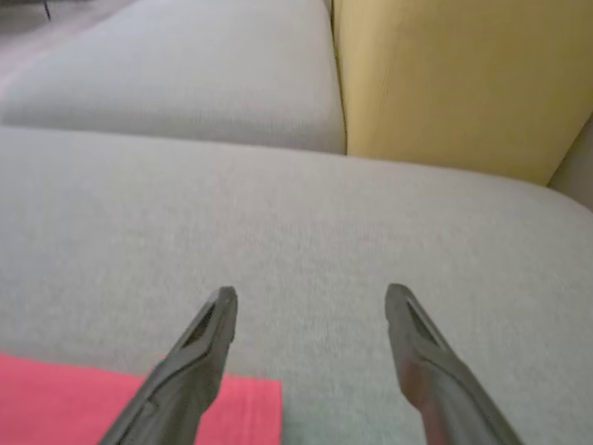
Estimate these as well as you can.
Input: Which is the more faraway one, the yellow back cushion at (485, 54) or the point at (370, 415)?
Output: the yellow back cushion at (485, 54)
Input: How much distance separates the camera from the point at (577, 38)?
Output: around 43.5 centimetres
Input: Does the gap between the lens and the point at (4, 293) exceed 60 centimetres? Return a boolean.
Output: false
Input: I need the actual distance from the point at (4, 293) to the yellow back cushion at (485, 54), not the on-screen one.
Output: around 52.3 centimetres
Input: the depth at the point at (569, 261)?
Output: around 32.6 centimetres
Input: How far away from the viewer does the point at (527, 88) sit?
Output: around 47.2 centimetres
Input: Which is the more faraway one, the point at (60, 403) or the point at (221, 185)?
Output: the point at (221, 185)
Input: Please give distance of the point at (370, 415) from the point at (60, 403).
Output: around 15.4 centimetres
